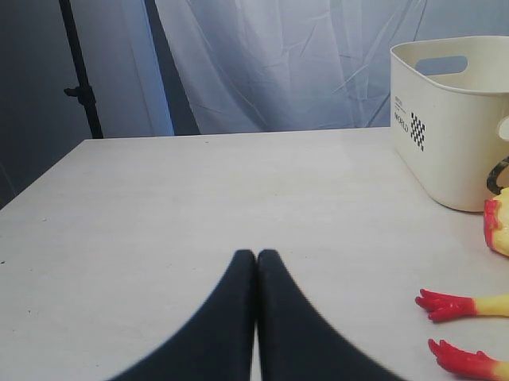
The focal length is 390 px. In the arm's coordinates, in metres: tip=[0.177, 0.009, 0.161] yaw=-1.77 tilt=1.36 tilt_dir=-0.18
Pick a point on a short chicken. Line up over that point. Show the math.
Short chicken: pixel (495, 226)
Where the gripper would land: below the image
Error right in the image ~ 0.218 m
Error up in the image ~ 0.208 m
Image right, in the arm's axes = (cos(yaw), sin(yaw)) = (cos(-1.77), sin(-1.77)) = (-0.198, -0.980)
Image up, in the arm's axes = (-sin(yaw), cos(yaw)) = (0.980, -0.198)
Move = error right * image right + error up * image up = 0.218 * (-0.198, -0.980) + 0.208 * (0.980, -0.198) = (0.161, -0.255) m
Target = tip + move = (0.177, 0.009) + (0.161, -0.255) = (0.338, -0.246) m
Length of the move = sqrt(0.161**2 + (-0.255)**2) = 0.302 m
Lined up to begin with (within 0.02 m)? 0.302 >= 0.02, so no
